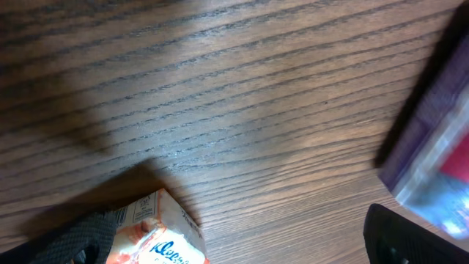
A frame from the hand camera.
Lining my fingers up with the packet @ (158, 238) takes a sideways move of 1.4 inches left.
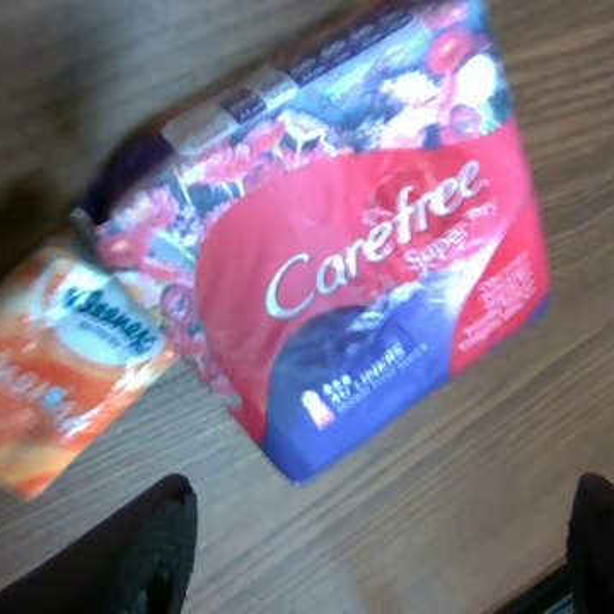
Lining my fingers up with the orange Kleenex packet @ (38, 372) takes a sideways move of 3.9 inches left.
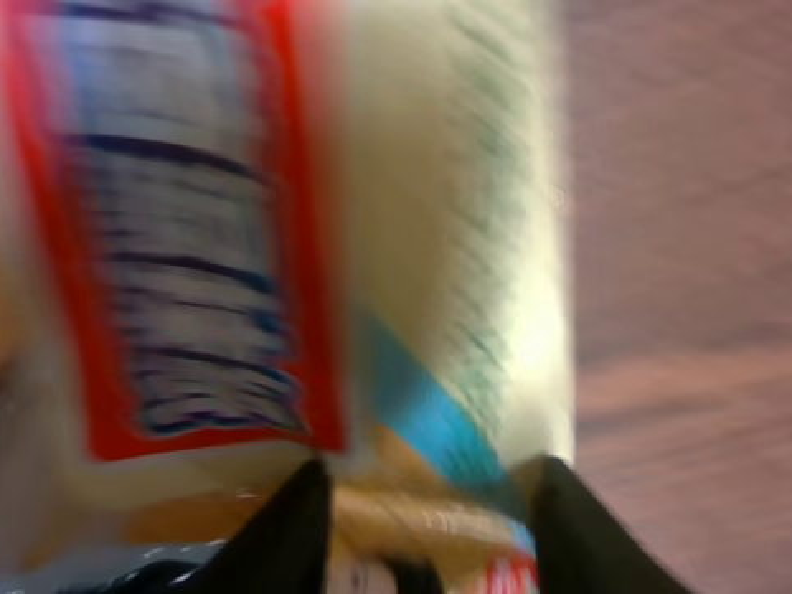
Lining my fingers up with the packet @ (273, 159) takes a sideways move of 1.0 inches left.
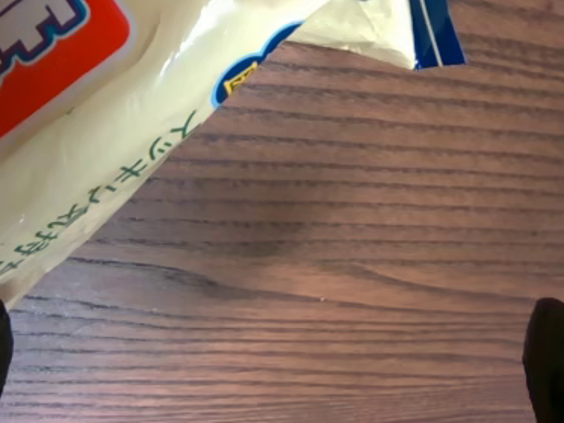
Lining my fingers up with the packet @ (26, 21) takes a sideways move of 1.3 inches left.
